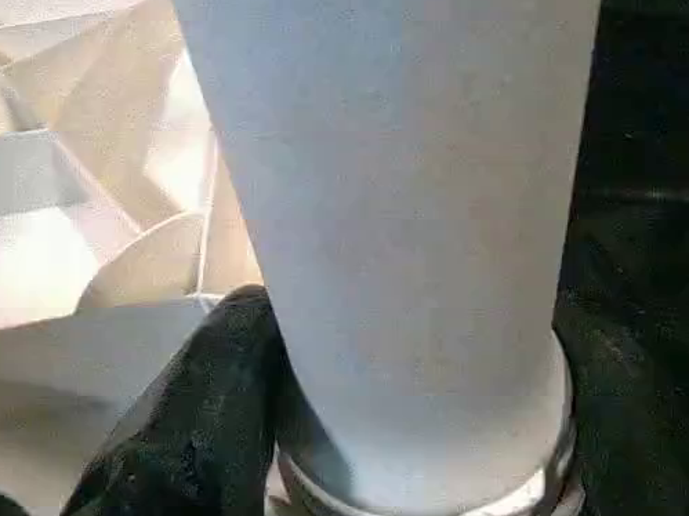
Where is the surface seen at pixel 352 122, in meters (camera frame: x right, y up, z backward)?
(0.001, 0.012, -0.047)

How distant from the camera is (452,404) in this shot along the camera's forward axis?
2.65 inches

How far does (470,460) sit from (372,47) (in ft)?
0.183

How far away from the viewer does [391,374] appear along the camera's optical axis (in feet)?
0.211

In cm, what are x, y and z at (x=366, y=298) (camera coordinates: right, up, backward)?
(0.2, -0.4, -5.8)

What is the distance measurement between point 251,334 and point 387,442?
0.080ft

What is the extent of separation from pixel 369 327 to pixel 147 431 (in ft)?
0.093

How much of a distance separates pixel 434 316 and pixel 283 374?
3.2 centimetres

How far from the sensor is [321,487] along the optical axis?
0.261 ft

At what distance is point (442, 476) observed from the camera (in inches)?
2.90

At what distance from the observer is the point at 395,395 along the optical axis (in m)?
0.066

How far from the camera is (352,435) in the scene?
0.073 m

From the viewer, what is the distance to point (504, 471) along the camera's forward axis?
2.96 inches

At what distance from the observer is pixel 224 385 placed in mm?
70
